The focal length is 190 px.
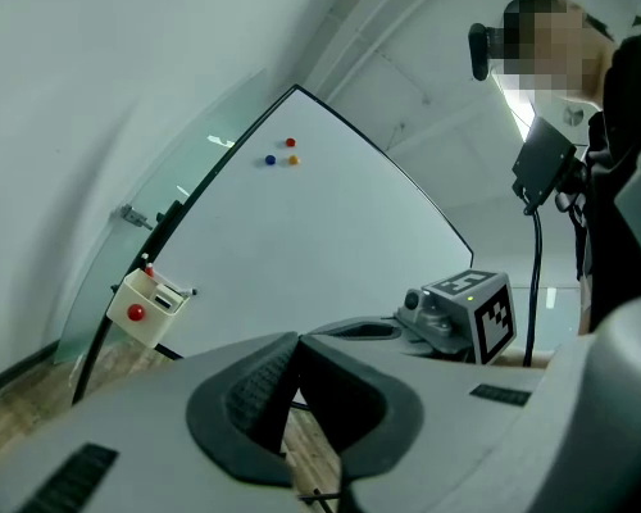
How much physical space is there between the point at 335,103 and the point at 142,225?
275.3 centimetres

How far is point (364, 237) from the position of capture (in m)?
0.589

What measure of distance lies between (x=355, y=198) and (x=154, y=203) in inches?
40.76

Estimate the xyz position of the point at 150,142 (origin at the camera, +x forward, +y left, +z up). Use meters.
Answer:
(0.583, 0.753, 0.501)

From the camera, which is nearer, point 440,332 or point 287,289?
point 440,332

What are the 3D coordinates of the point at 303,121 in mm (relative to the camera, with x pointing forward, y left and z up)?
(522, 46, 425)

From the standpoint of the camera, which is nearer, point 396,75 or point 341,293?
point 341,293

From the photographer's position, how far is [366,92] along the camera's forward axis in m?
1.959

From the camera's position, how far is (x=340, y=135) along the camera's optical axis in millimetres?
580

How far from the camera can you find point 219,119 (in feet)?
3.308

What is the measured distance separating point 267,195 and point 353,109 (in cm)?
267.4

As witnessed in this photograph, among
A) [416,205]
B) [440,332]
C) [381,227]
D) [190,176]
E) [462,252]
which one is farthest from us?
[190,176]

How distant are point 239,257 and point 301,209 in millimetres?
205

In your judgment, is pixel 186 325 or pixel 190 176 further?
pixel 190 176

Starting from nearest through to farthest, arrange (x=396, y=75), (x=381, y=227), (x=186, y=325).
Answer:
(x=186, y=325) < (x=381, y=227) < (x=396, y=75)

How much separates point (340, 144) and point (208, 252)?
518 millimetres

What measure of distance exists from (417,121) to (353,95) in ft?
2.952

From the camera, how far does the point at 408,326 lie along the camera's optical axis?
0.181m

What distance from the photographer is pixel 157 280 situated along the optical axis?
0.339m

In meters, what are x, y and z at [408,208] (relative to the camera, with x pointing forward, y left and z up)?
(0.693, -0.333, 0.175)

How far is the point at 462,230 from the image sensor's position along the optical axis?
3155 mm

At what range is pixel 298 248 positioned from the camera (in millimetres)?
491

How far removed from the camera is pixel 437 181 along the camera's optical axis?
283.8 cm
